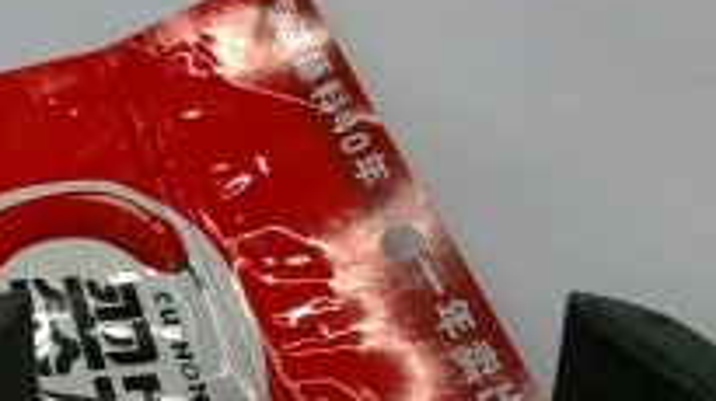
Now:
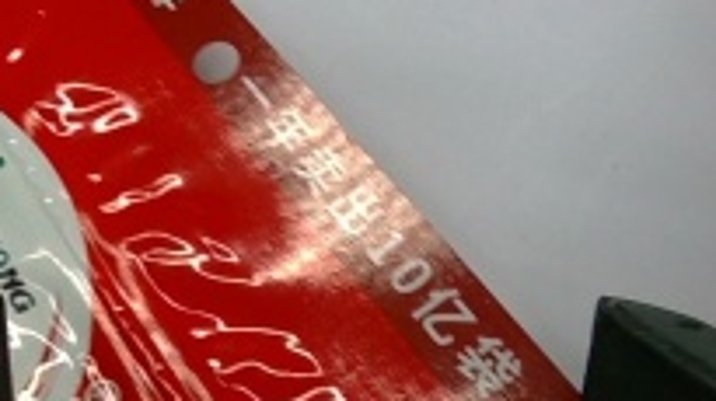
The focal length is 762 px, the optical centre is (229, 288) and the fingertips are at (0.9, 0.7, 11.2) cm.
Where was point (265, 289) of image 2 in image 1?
out of view
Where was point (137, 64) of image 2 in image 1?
[333, 226]
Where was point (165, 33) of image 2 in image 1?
[361, 205]
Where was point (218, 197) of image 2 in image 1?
[384, 360]
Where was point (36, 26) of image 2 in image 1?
[250, 171]
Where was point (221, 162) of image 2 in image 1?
[392, 331]
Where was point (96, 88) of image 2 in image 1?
[294, 238]
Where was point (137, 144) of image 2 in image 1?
[322, 297]
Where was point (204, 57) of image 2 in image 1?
[392, 235]
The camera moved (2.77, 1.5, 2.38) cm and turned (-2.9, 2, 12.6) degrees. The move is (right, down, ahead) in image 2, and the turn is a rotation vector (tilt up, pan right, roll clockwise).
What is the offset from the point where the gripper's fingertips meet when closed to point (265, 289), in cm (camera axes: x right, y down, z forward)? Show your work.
Same point in image 1: out of view, so can't triangulate
Estimated depth: about 11.4 cm
Right of the camera = (x - centre x) * depth / focal length = (265 - 229) * 11.4 / 762 = 0.5 cm
Down from the camera = (y - centre y) * depth / focal length = (289 - 288) * 11.4 / 762 = 0.0 cm
Offset = (right, down, depth) - fingertips = (0.5, 0.0, 11.4) - (0.9, 0.7, 11.2) = (-0.4, -0.7, 0.2) cm
Would closing now pinch that exact spot? yes
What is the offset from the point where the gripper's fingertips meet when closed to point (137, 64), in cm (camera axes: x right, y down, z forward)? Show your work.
Same point in image 1: (333, 226)
Lens distortion: small
Corrected for the turn = (333, 226) rotated by (2.9, -2, -12.6) degrees = (287, 169)
Shift in x = 287 - 137 = 150 px
Pixels from centre = 287 - 229 = 58 px
Depth = (focal length * move right - pixels from centre * move ahead) / shift = (762 * 2.77 - 58 * 2.38) / 150 = (2110.74 - 138.04) / 150 = 1972.7 / 150 = 13.2 cm
Right of the camera = (x - centre x) * depth / focal length = (137 - 229) * 13.2 / 762 = -1.6 cm
Down from the camera = (y - centre y) * depth / focal length = (64 - 288) * 13.2 / 762 = -3.9 cm
Offset = (right, down, depth) - fingertips = (-1.6, -3.9, 13.2) - (0.9, 0.7, 11.2) = (-2.5, -4.6, 2.0) cm
Would closing now pinch that exact spot? no
